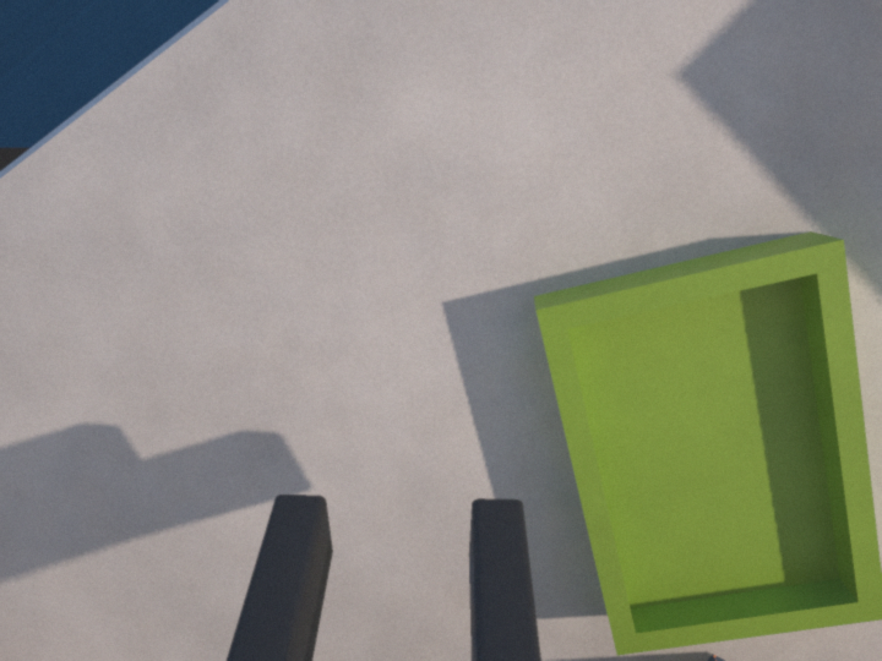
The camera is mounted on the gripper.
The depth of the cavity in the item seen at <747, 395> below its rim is 0.8 cm.
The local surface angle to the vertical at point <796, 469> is 90 degrees.
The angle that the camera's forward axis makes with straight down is 17 degrees.
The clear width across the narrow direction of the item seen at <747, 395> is 4.7 cm.
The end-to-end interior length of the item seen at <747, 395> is 7.3 cm.
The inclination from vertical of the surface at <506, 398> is 90 degrees.
